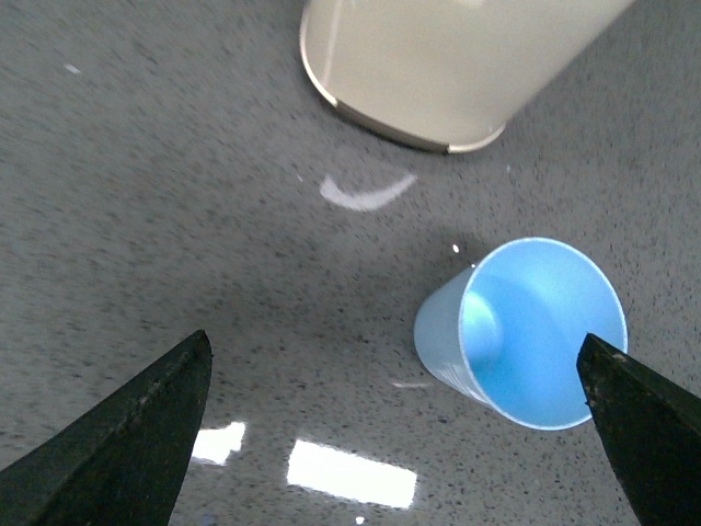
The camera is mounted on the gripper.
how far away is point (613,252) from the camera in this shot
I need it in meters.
about 0.295 meters
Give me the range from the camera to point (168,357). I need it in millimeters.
about 88 millimeters
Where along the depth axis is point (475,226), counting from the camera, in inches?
about 10.9 inches
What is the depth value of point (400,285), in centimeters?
about 25.7 centimeters
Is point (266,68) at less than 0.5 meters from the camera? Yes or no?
yes
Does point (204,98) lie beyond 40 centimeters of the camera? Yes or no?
no
